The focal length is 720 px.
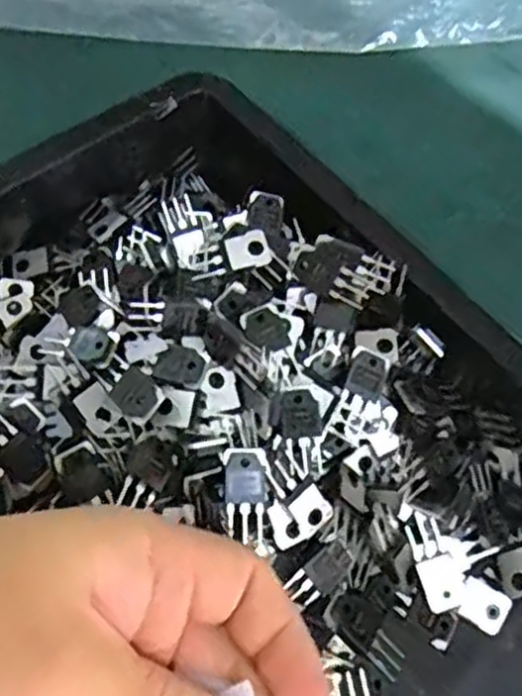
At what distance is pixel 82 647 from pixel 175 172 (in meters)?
0.250

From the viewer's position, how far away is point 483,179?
420 mm

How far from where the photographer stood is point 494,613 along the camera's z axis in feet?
1.014

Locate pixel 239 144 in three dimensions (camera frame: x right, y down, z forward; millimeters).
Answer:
(-11, -107, 370)

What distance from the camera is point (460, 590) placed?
30.9 cm

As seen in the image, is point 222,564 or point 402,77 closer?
point 222,564

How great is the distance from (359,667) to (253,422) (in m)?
0.100

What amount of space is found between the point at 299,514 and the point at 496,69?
1.062 ft

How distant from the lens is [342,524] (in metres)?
0.293

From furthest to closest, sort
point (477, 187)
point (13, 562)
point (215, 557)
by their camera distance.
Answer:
point (477, 187) → point (215, 557) → point (13, 562)

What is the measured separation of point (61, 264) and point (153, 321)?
69 mm

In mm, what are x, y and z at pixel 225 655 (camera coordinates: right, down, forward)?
(-11, 86, 213)

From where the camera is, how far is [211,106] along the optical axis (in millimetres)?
350

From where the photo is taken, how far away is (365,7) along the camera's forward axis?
48.8 cm

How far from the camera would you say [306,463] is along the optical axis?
0.289 m

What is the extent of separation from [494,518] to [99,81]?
13.32 inches

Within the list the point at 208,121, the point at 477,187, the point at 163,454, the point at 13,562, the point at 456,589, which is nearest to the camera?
the point at 13,562

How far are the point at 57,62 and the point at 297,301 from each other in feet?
0.820

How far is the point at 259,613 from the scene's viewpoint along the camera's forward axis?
0.697 ft

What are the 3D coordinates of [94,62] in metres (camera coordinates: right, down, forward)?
(-0.106, -0.181, 0.438)

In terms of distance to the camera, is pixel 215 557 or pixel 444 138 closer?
pixel 215 557

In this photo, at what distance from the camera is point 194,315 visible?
292 mm

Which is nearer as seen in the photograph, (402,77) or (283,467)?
(283,467)
